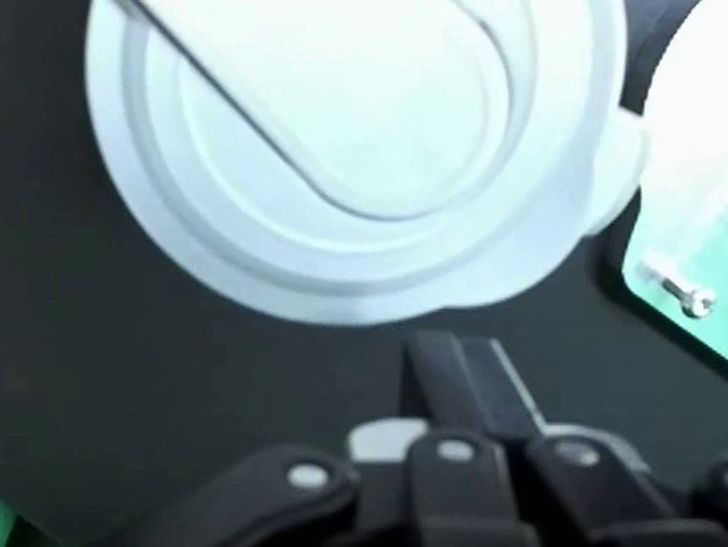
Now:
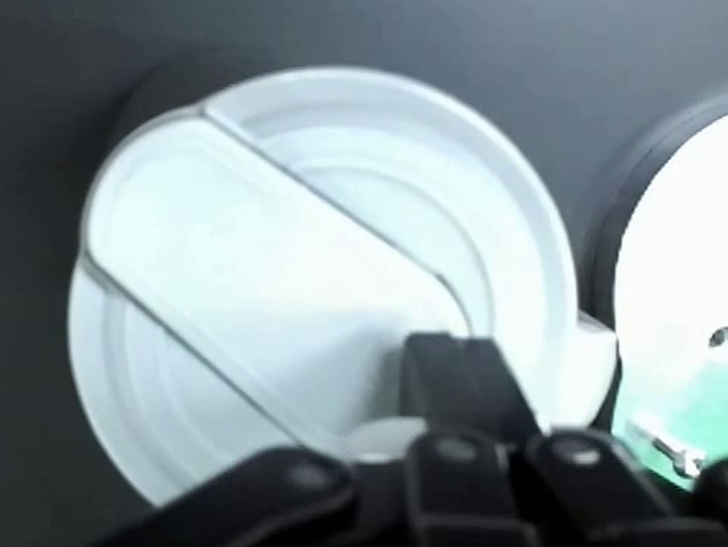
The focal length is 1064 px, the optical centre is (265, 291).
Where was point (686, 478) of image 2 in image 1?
[693, 321]
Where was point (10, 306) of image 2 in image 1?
[19, 98]
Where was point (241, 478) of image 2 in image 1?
on the gripper
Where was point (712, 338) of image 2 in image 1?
out of view
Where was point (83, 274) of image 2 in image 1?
out of view
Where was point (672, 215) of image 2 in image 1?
[710, 48]
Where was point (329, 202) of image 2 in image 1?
out of view
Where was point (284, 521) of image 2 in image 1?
on the gripper
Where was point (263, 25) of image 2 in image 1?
out of view
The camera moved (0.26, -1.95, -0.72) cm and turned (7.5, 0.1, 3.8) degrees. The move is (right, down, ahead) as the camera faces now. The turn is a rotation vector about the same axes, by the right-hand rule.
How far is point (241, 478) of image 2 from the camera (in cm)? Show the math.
Match in image 1: it moves with the camera, so can't triangulate
Estimated depth ≈ 11.9 cm
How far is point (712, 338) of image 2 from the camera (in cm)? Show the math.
Match in image 1: out of view, so can't triangulate
Estimated depth ≈ 42.6 cm
